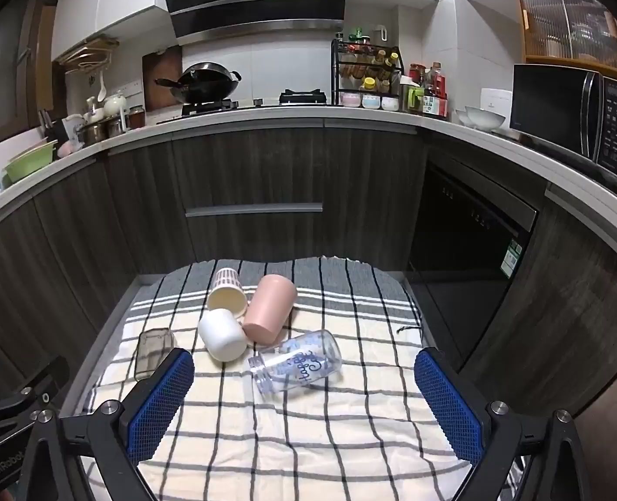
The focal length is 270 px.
closer one? the spot at pixel (x=238, y=408) / the spot at pixel (x=328, y=132)
Reply in plain English. Answer: Should be the spot at pixel (x=238, y=408).
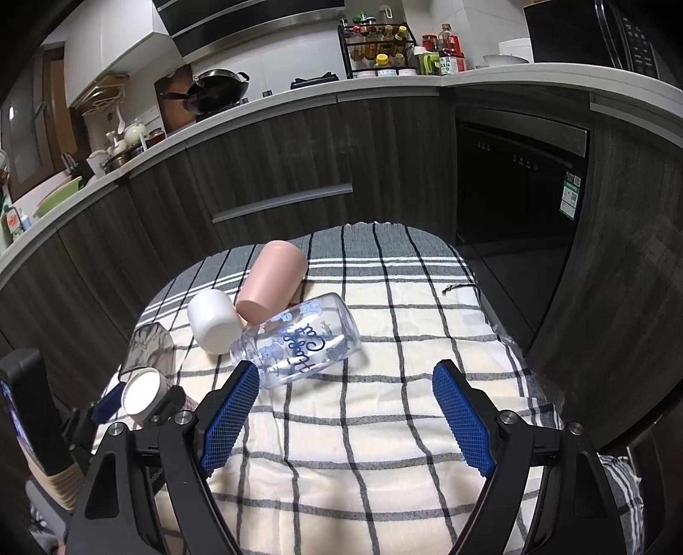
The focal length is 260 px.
closer one? the spot at pixel (x=284, y=128) / the spot at pixel (x=560, y=283)
Reply in plain English. Answer: Should be the spot at pixel (x=560, y=283).
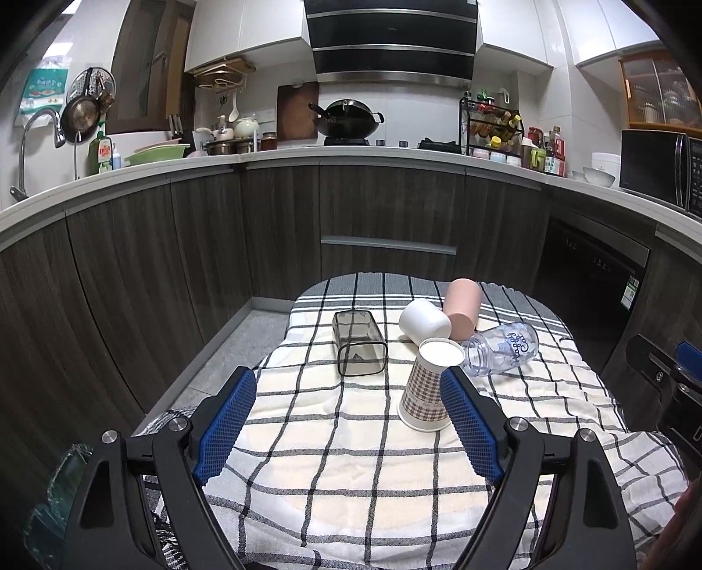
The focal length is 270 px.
closer one? the spot at pixel (x=520, y=268) / the spot at pixel (x=393, y=302)
Reply in plain English. Answer: Should be the spot at pixel (x=393, y=302).
